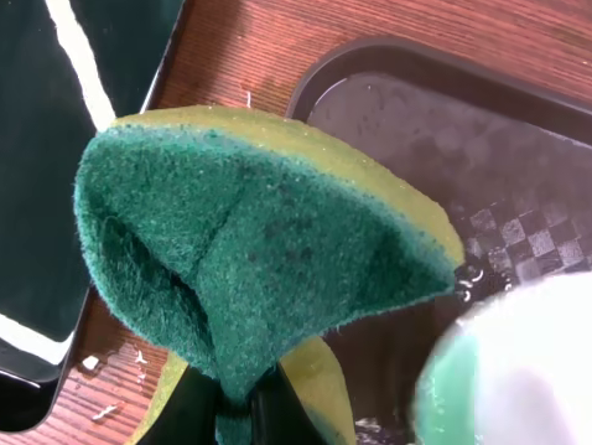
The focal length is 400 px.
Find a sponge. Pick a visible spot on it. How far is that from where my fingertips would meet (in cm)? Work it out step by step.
Where the fingertips would meet: at (233, 365), depth ≈ 9.5 cm
Sponge: at (259, 238), depth ≈ 6.3 cm
Forward = object depth - fingertip depth = 6.3 - 9.5 = -3.2 cm
Right of the fingertips ≈ 0.4 cm
Down from the fingertips ≈ -3.1 cm
Total distance = √(forward² + right² + down²) = √((-3.2)² + 0.4² + (-3.1)²) = 4.5 cm
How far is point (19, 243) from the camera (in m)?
0.232
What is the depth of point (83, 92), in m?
0.220
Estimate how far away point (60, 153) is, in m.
0.225
